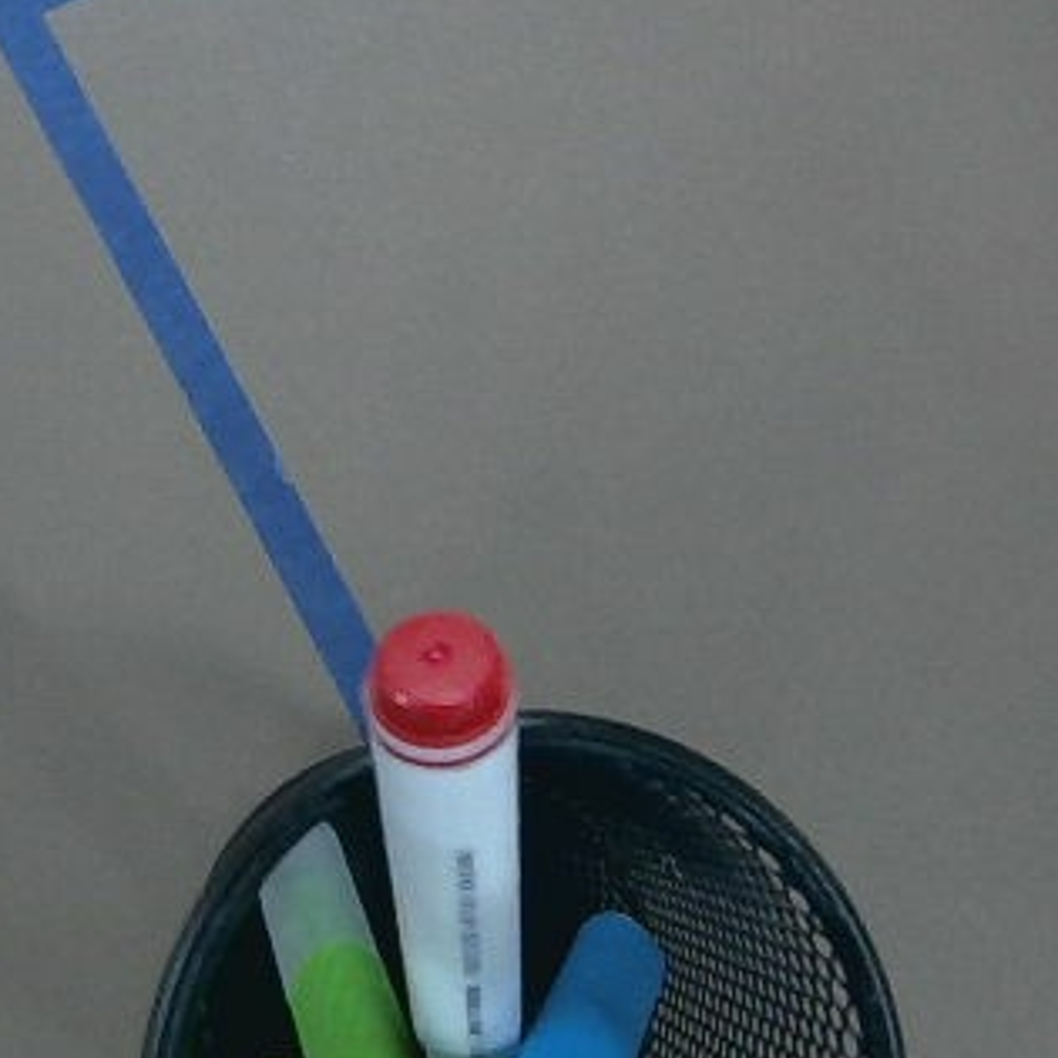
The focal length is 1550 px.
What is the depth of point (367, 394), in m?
0.288
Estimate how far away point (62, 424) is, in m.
0.280
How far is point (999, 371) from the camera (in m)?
0.303
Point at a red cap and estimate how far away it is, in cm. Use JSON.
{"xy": [438, 676], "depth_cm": 15.4}
